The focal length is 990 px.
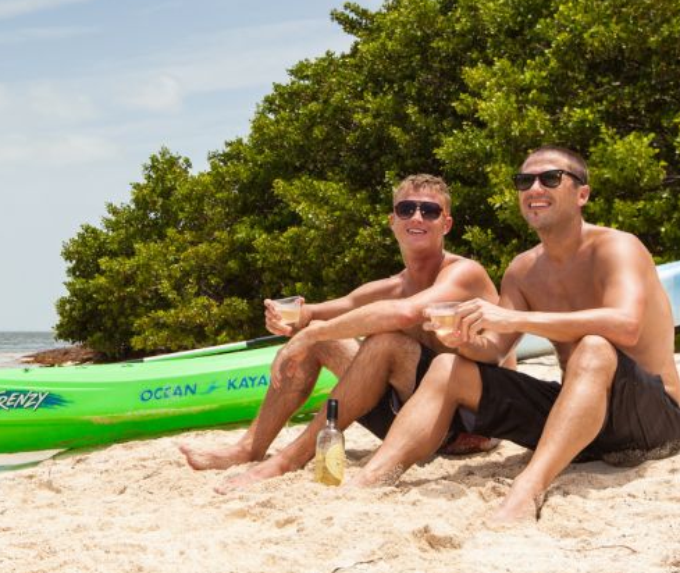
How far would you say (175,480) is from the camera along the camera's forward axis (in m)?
4.37

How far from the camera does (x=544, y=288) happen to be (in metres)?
3.85

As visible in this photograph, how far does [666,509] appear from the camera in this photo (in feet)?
11.2

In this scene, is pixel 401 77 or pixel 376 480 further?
pixel 401 77

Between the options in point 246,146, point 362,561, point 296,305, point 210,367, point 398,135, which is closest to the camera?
point 362,561

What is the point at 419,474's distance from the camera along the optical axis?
4.03m

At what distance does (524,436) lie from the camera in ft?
12.5

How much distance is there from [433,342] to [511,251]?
8.14 m

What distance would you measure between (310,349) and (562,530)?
4.67 feet

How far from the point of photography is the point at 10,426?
607 centimetres

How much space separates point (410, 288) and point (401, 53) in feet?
38.2

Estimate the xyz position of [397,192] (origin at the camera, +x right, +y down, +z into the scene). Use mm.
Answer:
(235, -390, 4124)

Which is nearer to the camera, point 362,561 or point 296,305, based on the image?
point 362,561

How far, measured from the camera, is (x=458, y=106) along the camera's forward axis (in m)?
12.9

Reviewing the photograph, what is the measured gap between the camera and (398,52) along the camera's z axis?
15241 millimetres

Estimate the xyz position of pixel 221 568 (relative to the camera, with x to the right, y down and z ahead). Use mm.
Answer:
(-360, 855, 3013)

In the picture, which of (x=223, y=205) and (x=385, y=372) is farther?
(x=223, y=205)

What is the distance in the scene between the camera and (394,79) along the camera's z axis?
15.6 m

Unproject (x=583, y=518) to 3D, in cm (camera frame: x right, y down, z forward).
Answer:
(79, 76, 333)

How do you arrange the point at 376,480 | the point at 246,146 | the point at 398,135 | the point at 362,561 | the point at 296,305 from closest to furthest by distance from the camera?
the point at 362,561 → the point at 376,480 → the point at 296,305 → the point at 398,135 → the point at 246,146

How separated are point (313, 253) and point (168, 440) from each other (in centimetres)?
917

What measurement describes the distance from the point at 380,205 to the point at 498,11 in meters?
3.31

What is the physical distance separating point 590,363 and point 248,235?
14392mm
